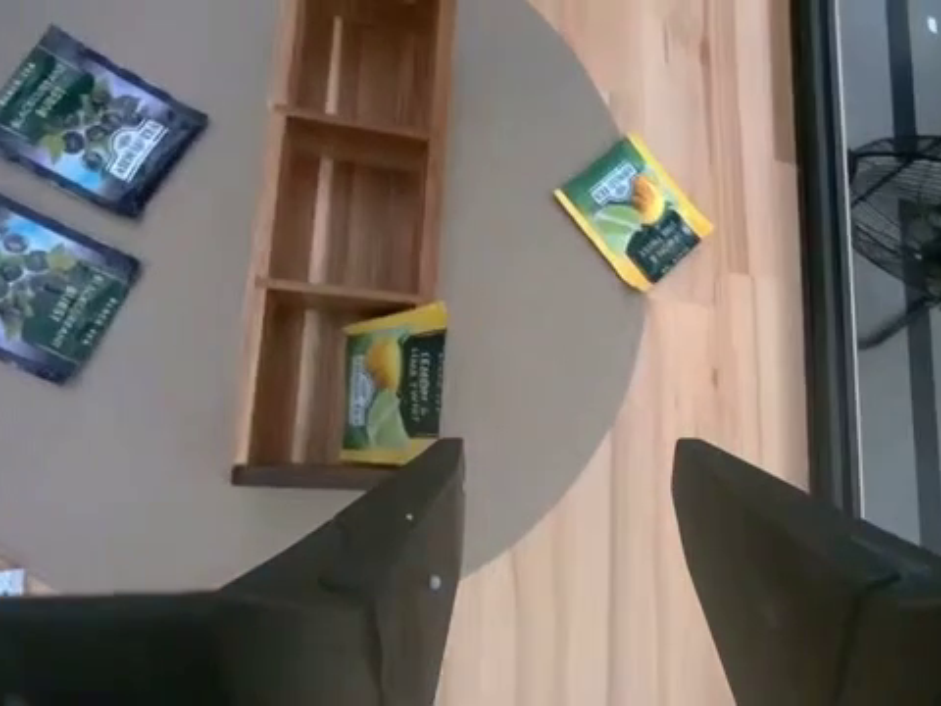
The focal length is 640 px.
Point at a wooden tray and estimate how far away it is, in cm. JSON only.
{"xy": [346, 255], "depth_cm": 31.5}
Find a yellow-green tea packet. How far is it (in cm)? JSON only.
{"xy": [624, 199], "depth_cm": 36.3}
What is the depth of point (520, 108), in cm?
35.9
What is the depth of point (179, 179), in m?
0.304
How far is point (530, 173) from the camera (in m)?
0.357
